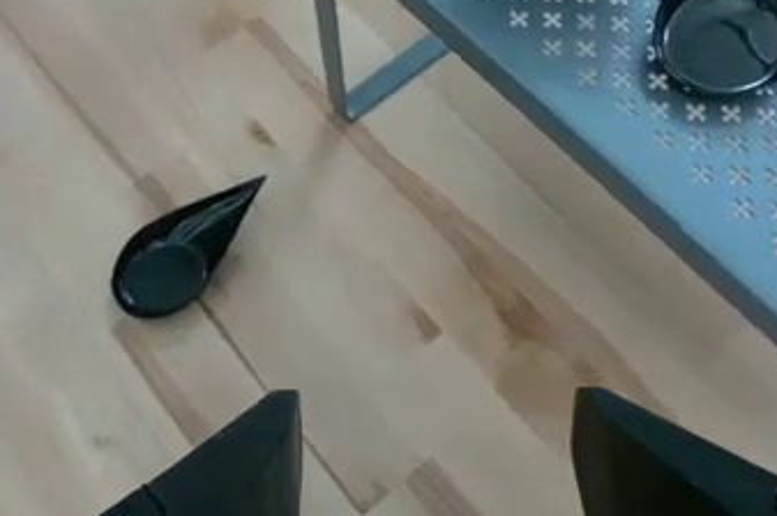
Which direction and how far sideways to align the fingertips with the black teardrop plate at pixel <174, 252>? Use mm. 118 mm to the left
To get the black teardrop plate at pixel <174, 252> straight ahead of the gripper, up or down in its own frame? down
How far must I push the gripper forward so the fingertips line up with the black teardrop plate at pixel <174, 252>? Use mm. 273 mm
